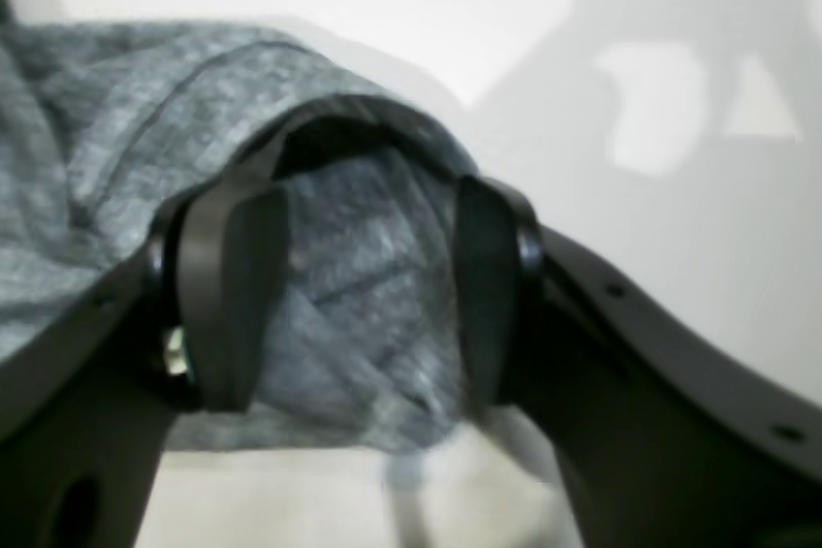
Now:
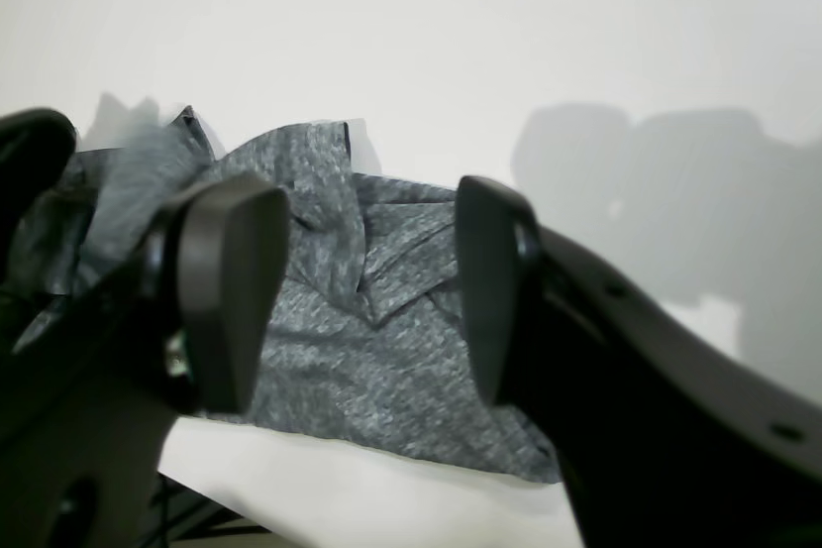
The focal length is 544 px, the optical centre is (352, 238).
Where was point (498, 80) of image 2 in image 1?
out of view
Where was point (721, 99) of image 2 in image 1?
out of view
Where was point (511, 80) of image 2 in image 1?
out of view
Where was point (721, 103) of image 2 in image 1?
out of view
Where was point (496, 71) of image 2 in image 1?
out of view
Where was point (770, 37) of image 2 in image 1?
out of view
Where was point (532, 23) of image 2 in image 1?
out of view
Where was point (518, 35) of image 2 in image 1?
out of view
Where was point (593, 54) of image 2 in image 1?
out of view
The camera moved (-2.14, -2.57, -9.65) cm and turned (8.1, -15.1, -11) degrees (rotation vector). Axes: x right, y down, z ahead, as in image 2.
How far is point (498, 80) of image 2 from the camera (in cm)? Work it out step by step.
In image 1: out of view, so can't triangulate
Depth by eye ~ 23.5 cm
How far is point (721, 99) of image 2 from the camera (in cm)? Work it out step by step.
In image 1: out of view, so can't triangulate
Depth by eye ~ 19.7 cm
